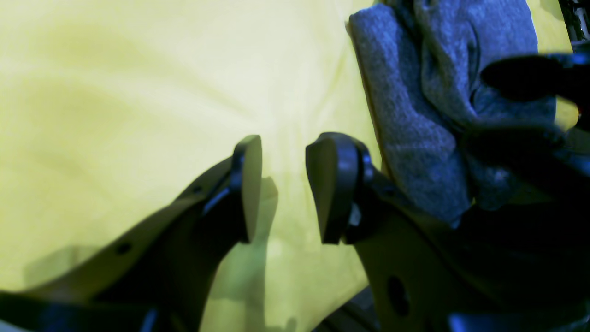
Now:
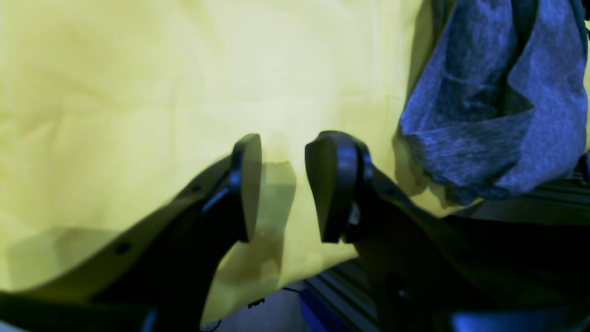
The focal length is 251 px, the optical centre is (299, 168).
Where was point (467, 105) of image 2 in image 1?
hidden
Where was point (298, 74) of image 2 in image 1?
hidden
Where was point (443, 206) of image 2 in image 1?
hidden
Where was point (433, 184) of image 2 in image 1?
hidden
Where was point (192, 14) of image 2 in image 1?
[66, 189]
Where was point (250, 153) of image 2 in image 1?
on the gripper
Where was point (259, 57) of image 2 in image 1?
[148, 203]
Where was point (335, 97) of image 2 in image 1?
hidden
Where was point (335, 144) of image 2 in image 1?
on the gripper
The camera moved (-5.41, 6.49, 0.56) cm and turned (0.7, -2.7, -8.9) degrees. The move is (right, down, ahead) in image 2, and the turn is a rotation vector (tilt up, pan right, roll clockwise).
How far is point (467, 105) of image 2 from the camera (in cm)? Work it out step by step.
Same point in image 1: hidden, so can't triangulate
Depth ≈ 16.7 cm
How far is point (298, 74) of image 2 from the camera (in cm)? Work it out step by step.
Same point in image 1: hidden, so can't triangulate
Depth ≈ 13.8 cm
